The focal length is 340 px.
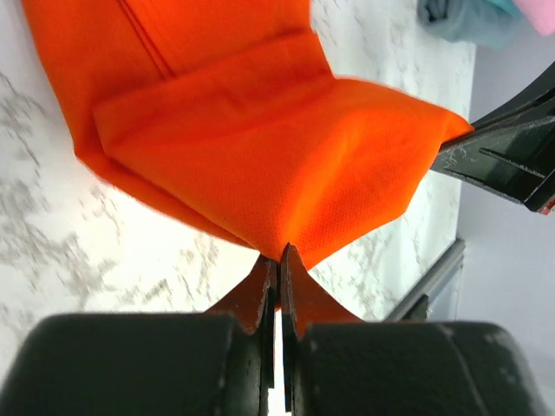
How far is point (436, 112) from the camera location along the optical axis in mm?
212

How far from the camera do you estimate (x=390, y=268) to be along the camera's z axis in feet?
1.817

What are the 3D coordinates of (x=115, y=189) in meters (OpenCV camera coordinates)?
(-0.109, -0.013, 0.221)

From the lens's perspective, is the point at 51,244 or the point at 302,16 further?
the point at 302,16

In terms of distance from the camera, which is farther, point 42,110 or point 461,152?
point 461,152

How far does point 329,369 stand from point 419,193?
57.4 cm

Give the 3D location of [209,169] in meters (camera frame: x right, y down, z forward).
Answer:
(-0.036, -0.020, 0.167)

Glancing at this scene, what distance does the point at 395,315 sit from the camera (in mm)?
602

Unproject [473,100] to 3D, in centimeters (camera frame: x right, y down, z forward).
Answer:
(37.7, -21.4, 66.7)

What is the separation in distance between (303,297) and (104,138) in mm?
165

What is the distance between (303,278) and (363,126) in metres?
0.119

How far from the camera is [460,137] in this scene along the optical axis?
228 millimetres

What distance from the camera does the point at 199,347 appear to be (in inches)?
1.26

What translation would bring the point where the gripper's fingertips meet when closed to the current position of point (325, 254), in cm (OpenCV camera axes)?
(2.2, 0.3, 1.6)

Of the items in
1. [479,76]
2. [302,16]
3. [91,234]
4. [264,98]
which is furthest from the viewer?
[479,76]

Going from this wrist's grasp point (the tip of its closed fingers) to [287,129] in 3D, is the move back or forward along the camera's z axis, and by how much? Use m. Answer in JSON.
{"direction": "forward", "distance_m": 0.039}

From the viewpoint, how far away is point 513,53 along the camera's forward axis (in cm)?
59.6

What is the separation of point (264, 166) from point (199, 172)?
32 mm

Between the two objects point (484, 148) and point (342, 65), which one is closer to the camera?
point (484, 148)

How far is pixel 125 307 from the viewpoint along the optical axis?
9.69 inches

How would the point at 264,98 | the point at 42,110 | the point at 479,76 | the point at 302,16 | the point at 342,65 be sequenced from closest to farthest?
1. the point at 42,110
2. the point at 264,98
3. the point at 302,16
4. the point at 342,65
5. the point at 479,76

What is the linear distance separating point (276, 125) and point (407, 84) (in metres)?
0.326

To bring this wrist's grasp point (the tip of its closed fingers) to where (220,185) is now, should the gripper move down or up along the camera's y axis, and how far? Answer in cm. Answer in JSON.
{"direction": "up", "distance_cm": 3.0}

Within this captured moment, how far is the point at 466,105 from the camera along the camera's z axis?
61.1 cm

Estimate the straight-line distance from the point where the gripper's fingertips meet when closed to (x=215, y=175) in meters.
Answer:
0.049

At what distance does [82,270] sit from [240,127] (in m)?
0.138

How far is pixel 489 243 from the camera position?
77.0 cm
